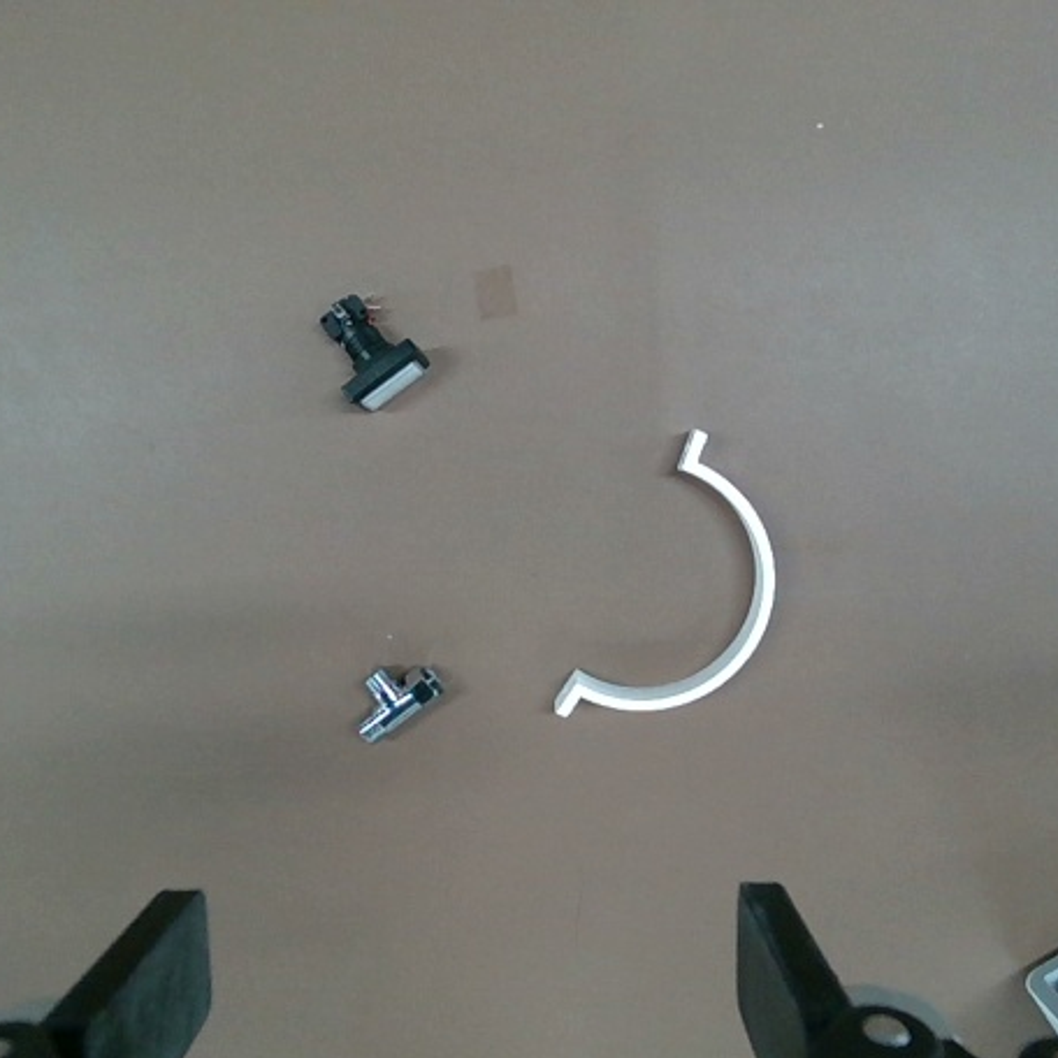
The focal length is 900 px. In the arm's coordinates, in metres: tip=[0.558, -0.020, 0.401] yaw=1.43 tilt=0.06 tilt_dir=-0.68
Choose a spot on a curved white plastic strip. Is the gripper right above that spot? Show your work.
Curved white plastic strip: at (657, 697)
Going straight down, the gripper lands at: (538, 574)
Error right in the image ~ 0.073 m
Error up in the image ~ -0.078 m
Image right, in the arm's axes = (cos(yaw), sin(yaw)) = (cos(1.43), sin(1.43)) = (0.140, 0.990)
Image up, in the arm's axes = (-sin(yaw), cos(yaw)) = (-0.990, 0.140)
Move = error right * image right + error up * image up = 0.073 * (0.140, 0.990) + (-0.078) * (-0.990, 0.140) = (0.087, 0.061) m
New position = tip + move = (0.558, -0.020) + (0.087, 0.061) = (0.645, 0.041) m
Length of the move = sqrt(0.087**2 + 0.061**2) = 0.106 m
Lined up (within 0.02 m)? 0.106 >= 0.02, so no
